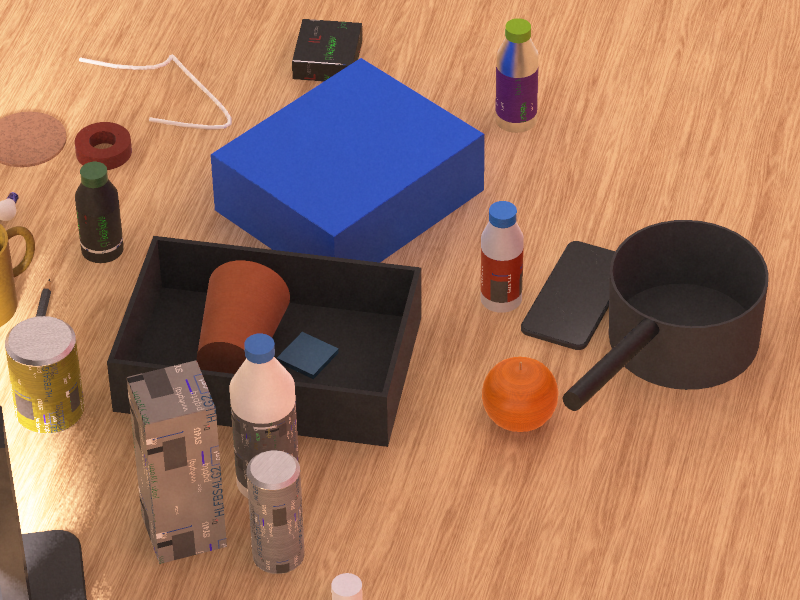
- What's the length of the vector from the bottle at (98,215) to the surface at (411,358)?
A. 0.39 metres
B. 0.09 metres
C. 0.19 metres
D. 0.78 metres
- A. 0.39 metres
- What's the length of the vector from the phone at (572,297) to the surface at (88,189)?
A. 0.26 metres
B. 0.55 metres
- B. 0.55 metres
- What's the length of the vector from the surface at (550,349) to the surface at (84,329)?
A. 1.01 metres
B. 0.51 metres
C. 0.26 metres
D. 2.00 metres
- B. 0.51 metres
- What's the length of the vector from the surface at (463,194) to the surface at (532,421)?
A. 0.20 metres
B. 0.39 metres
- B. 0.39 metres
